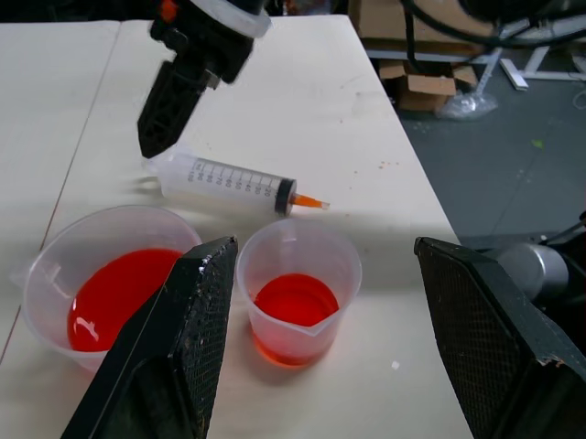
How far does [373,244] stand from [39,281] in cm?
26.0

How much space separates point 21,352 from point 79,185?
0.579 ft

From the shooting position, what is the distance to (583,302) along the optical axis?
0.37 m

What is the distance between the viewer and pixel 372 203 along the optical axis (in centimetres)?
37.3

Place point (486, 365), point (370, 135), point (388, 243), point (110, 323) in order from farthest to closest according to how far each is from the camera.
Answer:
1. point (370, 135)
2. point (388, 243)
3. point (110, 323)
4. point (486, 365)

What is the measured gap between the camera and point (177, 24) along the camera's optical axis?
0.718ft

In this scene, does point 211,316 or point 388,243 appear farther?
point 388,243

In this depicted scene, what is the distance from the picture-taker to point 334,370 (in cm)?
26.9

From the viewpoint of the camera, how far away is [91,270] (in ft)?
0.80

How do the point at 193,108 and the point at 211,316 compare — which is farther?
the point at 193,108

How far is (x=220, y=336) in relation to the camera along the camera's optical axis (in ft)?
0.27

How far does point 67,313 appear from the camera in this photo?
0.23 metres

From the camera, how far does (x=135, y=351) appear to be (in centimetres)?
5.8

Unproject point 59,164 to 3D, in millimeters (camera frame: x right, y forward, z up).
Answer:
(-259, 396, 63)

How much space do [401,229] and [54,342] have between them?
0.958 feet

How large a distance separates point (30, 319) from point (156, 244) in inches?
3.22

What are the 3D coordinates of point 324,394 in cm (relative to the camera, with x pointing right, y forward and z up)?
(2.3, 25.8, -12.5)

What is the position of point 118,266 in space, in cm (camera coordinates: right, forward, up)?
(-12.2, 25.1, -3.2)

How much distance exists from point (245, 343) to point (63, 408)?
0.13 metres

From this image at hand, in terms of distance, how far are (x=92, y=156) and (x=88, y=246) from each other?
0.21 m

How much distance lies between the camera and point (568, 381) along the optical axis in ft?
0.18

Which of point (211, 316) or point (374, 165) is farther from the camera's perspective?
point (374, 165)

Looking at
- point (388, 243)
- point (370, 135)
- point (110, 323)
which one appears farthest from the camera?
point (370, 135)
